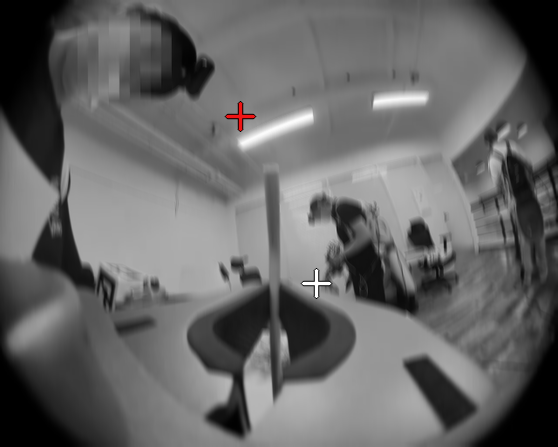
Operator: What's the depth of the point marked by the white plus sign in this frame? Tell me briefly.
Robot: The depth is 2.21m.
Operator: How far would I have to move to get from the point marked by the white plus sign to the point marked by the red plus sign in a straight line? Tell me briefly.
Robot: Somewhere around 3.53m.
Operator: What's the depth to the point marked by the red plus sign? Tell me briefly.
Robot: It's about 2.15m away.
